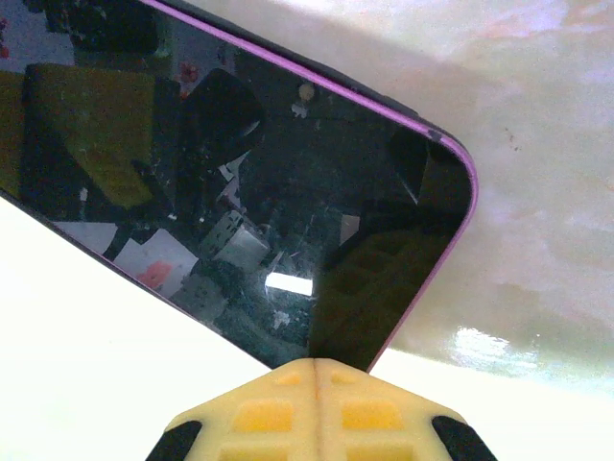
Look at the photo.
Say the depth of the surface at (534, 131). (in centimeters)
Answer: 7.9 cm
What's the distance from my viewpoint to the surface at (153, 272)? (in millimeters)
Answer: 113 mm
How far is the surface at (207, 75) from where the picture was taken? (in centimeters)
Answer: 9.1 cm
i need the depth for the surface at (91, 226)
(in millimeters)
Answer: 116 mm
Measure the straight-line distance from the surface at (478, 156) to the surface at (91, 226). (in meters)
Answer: 0.112 m
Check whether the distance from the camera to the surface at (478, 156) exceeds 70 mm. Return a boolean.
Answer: True
